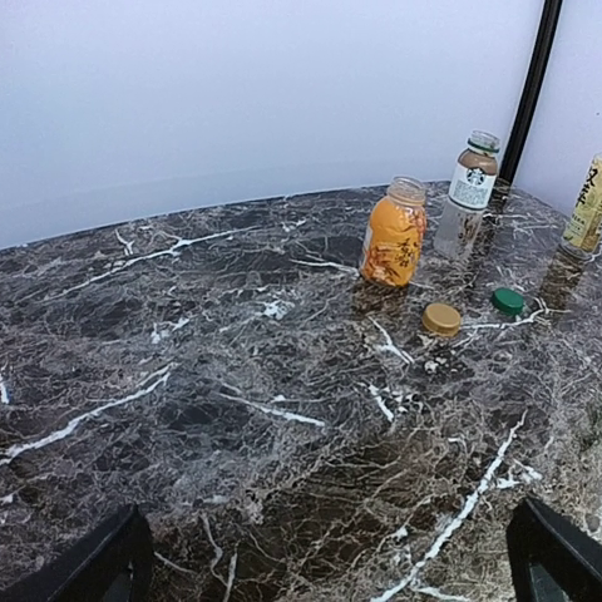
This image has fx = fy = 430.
If a pan meant to centre the tan-gold cap near (442, 319) went the wrong way, which edge of the view would the tan-gold cap near (442, 319) drift toward, right or left?
Right.
A horizontal line sweeps up the photo from the bottom edge. Which of the tan-gold cap near (442, 319) or the orange bottle near (398, 222) does it touch first?
The tan-gold cap.
